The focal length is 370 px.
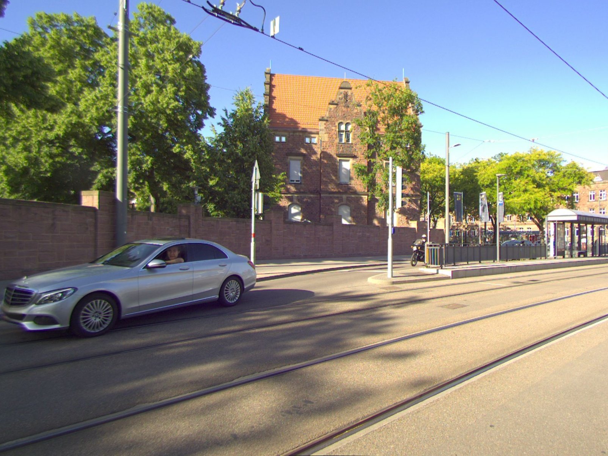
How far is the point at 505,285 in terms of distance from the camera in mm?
11093

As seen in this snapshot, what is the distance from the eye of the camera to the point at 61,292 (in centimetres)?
641

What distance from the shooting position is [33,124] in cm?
2863

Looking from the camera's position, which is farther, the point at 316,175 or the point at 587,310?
the point at 316,175

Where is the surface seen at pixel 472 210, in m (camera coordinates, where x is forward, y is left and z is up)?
(59.38, -27.62, 2.74)

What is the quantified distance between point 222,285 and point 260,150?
15651 millimetres

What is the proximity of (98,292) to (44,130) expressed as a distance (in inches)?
1120

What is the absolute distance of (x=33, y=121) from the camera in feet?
94.1

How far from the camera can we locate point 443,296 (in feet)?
29.8

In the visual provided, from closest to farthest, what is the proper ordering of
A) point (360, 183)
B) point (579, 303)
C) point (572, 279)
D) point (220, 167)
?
point (579, 303), point (572, 279), point (220, 167), point (360, 183)

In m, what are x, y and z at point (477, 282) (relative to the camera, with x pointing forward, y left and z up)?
(11.93, -5.71, -1.71)

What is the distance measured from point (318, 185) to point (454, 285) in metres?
30.6

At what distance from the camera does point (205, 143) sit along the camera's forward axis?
2240 cm

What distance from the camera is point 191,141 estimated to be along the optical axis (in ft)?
97.5

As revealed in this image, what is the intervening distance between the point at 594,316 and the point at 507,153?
46.6m

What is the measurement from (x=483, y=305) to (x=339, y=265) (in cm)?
998

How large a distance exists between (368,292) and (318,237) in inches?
535

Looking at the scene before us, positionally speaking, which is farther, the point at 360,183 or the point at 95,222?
the point at 360,183

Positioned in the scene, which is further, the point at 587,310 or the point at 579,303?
the point at 579,303

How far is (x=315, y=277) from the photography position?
1276cm

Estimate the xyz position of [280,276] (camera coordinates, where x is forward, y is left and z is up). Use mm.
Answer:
(13431, 826, -1660)

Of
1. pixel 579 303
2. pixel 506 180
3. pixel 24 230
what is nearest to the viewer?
pixel 579 303

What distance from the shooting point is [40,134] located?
2847 cm
